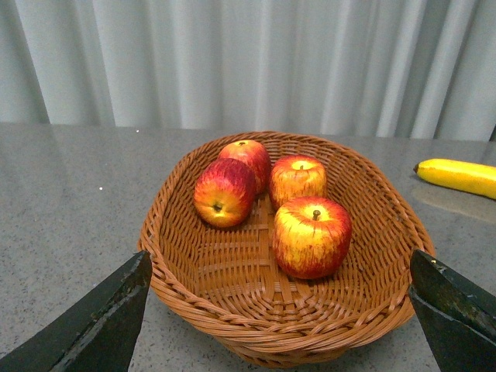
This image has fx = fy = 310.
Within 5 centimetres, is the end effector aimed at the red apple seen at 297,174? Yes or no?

no

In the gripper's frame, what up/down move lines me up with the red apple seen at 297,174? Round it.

8 centimetres down

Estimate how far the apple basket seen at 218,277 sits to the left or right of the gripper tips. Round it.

4 centimetres to the left

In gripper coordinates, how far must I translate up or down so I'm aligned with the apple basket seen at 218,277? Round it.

14 centimetres down

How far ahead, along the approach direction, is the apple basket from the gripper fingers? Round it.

roughly 13 centimetres

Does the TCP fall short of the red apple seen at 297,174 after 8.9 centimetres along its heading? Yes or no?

yes

